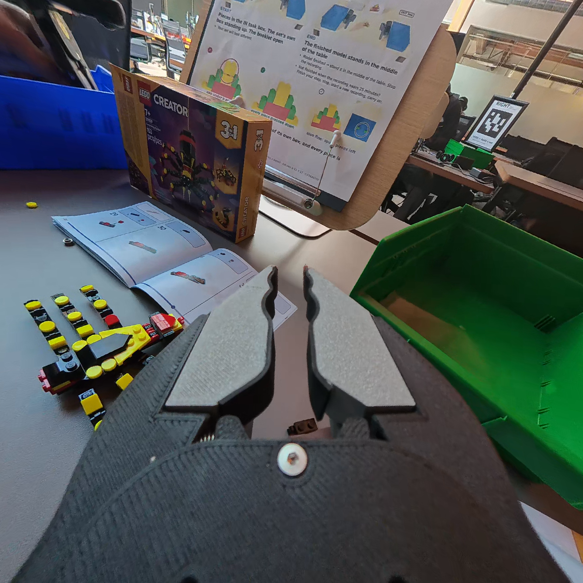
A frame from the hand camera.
farther item, the spot at pixel (540, 425) vs the spot at pixel (405, 188)	spot at pixel (405, 188)
front-most of the spot at pixel (18, 555), the spot at pixel (483, 61)	spot at pixel (18, 555)
the spot at pixel (170, 241) range from camera (cm)	27.7
viewer distance to the spot at pixel (265, 102) (cm)	32.2
depth to the spot at pixel (392, 411) (cm)	6.3
